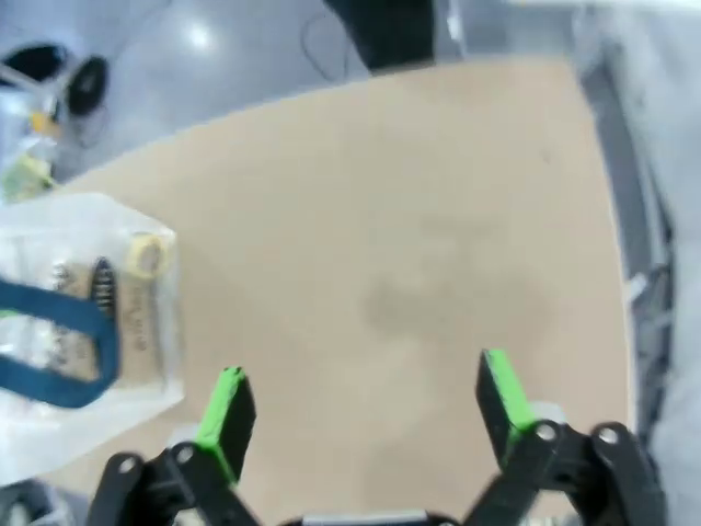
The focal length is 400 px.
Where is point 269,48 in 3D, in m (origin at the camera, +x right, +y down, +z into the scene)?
(-0.337, -0.919, 1.454)

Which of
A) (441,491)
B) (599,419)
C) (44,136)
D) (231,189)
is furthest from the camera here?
(44,136)

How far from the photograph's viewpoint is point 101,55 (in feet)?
5.635

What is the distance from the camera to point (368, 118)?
46.1 cm

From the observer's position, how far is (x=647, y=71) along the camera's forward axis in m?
1.003

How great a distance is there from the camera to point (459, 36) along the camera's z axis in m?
1.184

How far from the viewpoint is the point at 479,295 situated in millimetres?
426

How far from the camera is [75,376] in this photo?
32.2 centimetres

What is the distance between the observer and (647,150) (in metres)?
1.136

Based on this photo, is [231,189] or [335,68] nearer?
[231,189]

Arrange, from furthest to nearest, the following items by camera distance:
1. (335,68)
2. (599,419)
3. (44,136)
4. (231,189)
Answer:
1. (44,136)
2. (335,68)
3. (231,189)
4. (599,419)

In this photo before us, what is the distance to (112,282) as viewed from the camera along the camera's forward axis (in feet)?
1.264

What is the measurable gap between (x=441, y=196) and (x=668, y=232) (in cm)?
124.2

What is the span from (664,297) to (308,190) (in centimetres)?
136.1

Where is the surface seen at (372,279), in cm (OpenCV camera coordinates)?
(2.5, 1.1, 45.3)

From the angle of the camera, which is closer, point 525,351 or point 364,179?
point 525,351

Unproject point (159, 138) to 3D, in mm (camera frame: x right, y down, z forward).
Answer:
(-852, -585, 1562)

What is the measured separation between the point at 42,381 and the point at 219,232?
0.949ft

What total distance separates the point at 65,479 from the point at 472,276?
85.3 centimetres

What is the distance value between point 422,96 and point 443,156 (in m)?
0.081

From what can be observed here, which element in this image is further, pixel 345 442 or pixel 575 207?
pixel 345 442

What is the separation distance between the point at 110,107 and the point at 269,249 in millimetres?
1825

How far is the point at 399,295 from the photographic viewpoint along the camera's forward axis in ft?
1.463
